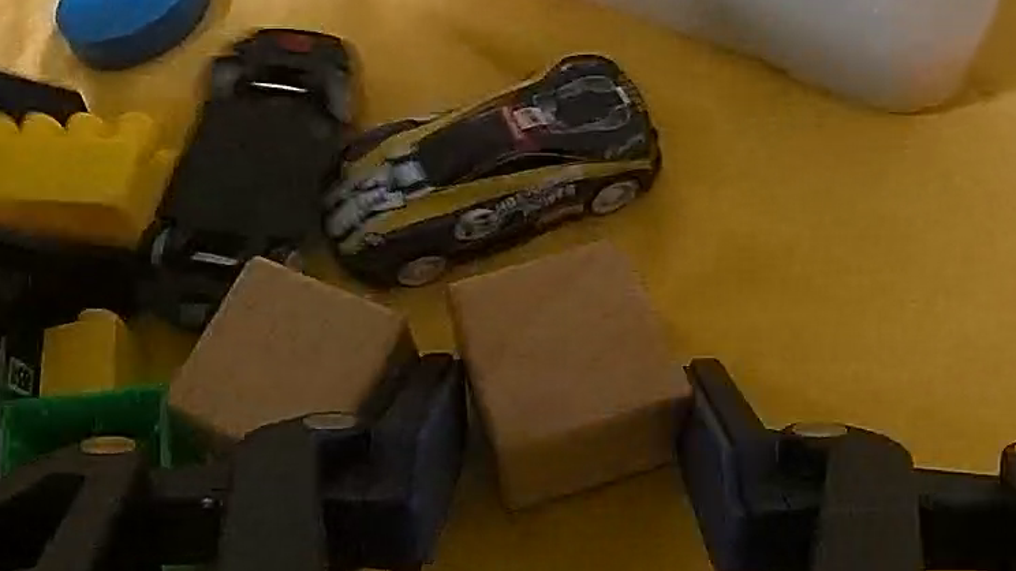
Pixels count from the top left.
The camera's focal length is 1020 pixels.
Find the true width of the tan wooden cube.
about 2.6 cm

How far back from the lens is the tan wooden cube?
about 12.6 cm

